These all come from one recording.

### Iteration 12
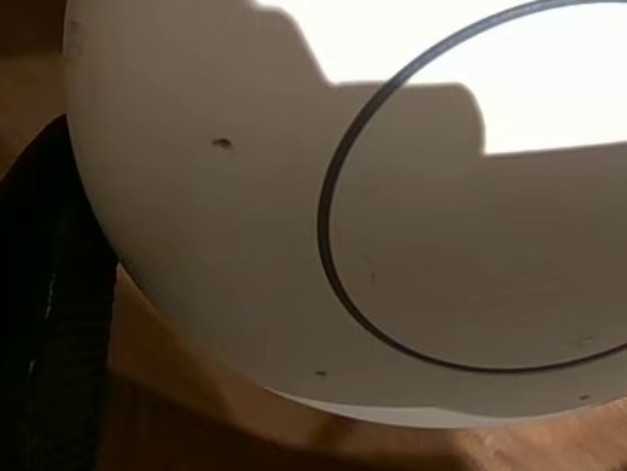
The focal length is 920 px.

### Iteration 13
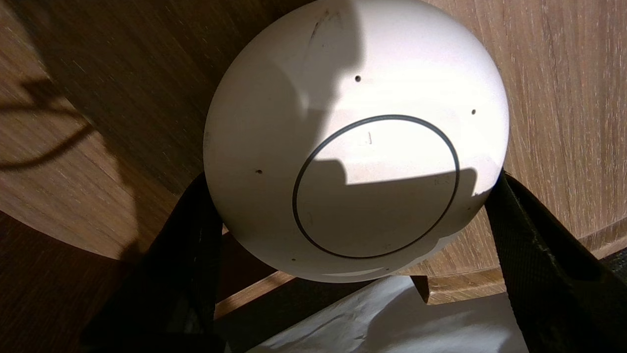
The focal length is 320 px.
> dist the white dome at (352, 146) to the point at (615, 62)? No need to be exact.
142 millimeters
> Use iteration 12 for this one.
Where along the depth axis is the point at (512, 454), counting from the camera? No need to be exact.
238 millimeters
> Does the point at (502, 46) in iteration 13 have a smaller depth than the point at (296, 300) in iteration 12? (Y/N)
N
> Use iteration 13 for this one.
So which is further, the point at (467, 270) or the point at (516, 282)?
the point at (467, 270)
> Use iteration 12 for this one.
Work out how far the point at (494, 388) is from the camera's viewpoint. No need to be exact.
101 millimeters
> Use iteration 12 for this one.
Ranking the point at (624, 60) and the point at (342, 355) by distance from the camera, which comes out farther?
the point at (342, 355)
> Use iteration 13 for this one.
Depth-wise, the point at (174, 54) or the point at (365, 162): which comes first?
the point at (365, 162)
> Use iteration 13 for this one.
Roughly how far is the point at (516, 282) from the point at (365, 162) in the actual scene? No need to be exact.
53 millimeters
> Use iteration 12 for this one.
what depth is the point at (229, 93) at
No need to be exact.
77 millimeters
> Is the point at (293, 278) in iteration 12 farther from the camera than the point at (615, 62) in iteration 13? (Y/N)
N
